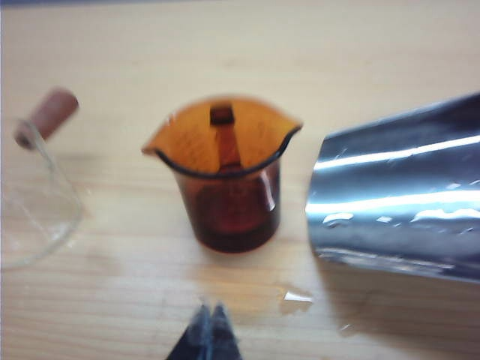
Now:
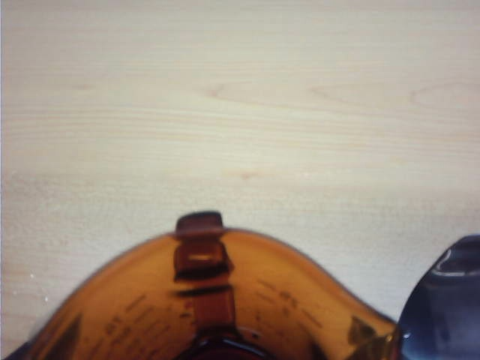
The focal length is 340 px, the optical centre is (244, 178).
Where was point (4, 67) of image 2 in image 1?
[77, 53]
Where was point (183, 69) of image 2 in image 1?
[205, 50]
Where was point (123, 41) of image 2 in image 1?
[160, 33]
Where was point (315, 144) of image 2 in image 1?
[295, 93]
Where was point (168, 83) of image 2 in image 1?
[195, 60]
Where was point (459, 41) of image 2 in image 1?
[413, 23]
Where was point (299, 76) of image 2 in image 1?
[289, 51]
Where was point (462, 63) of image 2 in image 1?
[411, 38]
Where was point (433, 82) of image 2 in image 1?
[385, 52]
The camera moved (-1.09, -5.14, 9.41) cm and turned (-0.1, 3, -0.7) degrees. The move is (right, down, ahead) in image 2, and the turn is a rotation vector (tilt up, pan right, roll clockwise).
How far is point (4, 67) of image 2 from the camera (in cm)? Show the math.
In image 1: (77, 53)
Lens distortion: small
Without the rotation = (77, 53) rotated by (0.1, -3, 0.7) degrees = (56, 47)
Shift in x = 56 − 4 = 52 px
Pixels from centre = 56 − 244 = -188 px
Depth = (focal length × move right − pixels from centre × move ahead) ÷ shift = (340 × (-1.09) − (-188) × 9.41) ÷ 52 = (-370.6 − (-1769.08)) ÷ 52 = 1398.48 ÷ 52 = 26.9 cm
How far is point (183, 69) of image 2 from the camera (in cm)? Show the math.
In image 1: (205, 50)
Lens distortion: small
Without the rotation = (205, 50) rotated by (0.1, -3, 0.7) degrees = (188, 48)
Shift in y = 48 − 69 = -21 px
Pixels from centre = 48 − 178 = -130 px
Depth = (focal length × move down − pixels from centre × move ahead) ÷ shift = (340 × (-5.14) − (-130) × 9.41) ÷ (-21) = (-1747.6 − (-1223.3)) ÷ (-21) = -524.3 ÷ (-21) = 25.0 cm
